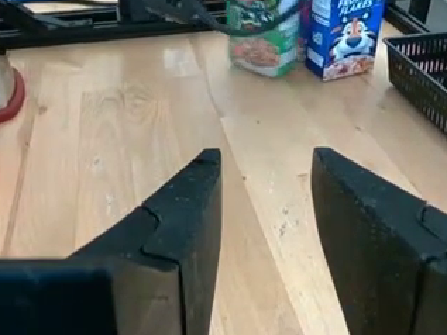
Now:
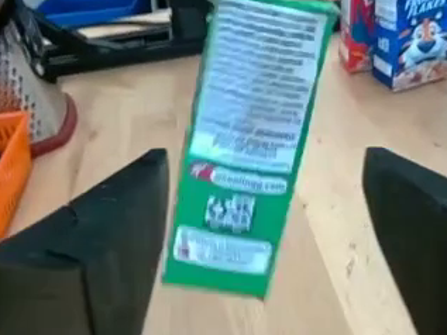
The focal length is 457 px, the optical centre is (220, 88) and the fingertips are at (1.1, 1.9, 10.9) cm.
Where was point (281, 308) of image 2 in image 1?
[226, 260]
